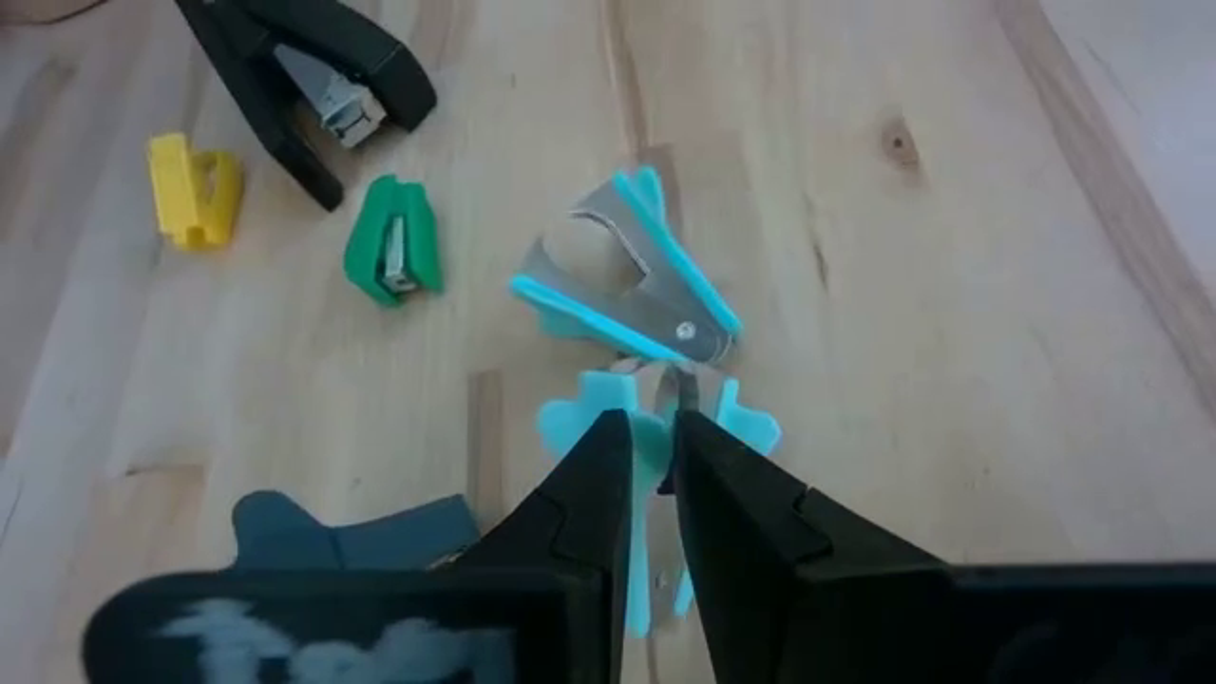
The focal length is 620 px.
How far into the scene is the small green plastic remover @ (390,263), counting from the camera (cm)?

around 18 cm

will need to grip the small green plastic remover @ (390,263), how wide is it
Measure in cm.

around 3 cm

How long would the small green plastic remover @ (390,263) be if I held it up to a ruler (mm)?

around 40 mm

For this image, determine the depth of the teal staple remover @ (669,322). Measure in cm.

around 15 cm

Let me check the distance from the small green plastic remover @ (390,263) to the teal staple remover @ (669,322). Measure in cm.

around 9 cm

